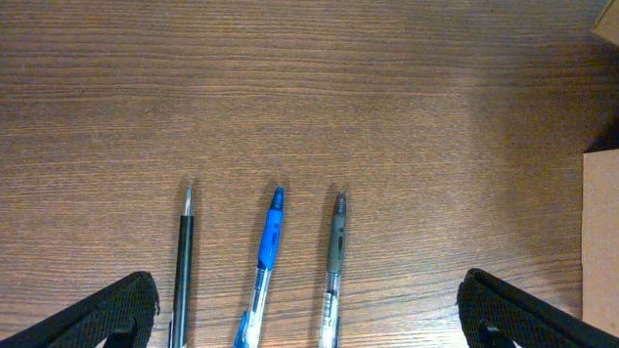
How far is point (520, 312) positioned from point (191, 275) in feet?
0.662

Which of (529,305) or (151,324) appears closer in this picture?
(529,305)

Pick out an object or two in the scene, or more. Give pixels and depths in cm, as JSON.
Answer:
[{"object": "blue pen", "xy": [269, 257], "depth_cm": 21.6}, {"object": "grey pen", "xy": [334, 252], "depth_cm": 22.2}, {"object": "black pen", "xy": [183, 262], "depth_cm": 21.6}]

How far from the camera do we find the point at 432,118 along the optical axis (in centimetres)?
24.5

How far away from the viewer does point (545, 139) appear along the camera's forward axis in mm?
252

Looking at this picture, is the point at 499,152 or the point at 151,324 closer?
the point at 151,324

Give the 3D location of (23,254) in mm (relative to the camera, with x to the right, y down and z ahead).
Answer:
(-193, 55, 213)

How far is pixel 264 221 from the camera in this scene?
228 millimetres

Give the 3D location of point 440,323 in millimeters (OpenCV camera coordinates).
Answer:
(97, 111, 233)

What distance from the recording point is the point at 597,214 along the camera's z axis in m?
0.236

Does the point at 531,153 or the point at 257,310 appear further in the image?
the point at 531,153

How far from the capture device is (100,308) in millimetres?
71

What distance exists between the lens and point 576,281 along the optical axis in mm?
245

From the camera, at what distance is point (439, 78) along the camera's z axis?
0.815ft

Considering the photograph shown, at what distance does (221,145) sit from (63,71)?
0.124 meters

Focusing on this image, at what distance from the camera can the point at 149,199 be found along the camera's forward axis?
8.78 inches

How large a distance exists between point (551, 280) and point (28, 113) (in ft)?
1.328

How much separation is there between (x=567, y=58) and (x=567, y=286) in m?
0.185
